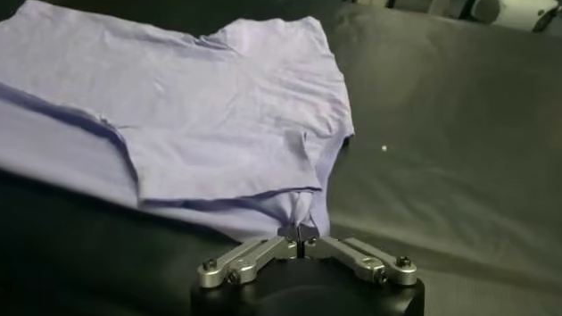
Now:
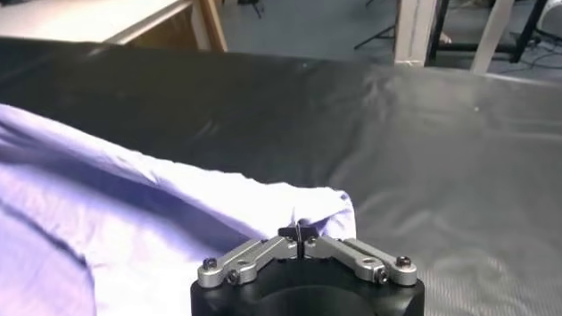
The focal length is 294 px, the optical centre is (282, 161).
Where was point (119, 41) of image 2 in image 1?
out of view
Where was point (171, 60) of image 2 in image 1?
out of view
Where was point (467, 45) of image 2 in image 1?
hidden
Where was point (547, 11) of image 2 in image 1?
out of view
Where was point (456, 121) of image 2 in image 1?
[412, 48]
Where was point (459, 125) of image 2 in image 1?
[415, 51]
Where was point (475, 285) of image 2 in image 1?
[425, 150]
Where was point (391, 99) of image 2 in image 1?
[360, 29]
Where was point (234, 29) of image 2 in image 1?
out of view
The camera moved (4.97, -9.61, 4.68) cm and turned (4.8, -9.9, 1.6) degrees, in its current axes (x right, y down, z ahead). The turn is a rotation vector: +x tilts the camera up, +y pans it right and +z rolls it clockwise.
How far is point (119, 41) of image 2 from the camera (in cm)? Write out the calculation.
Match in image 1: out of view, so can't triangulate
Estimated depth ≈ 89.4 cm
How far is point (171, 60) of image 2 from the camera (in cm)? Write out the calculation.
Match in image 1: out of view, so can't triangulate
Estimated depth ≈ 63.2 cm
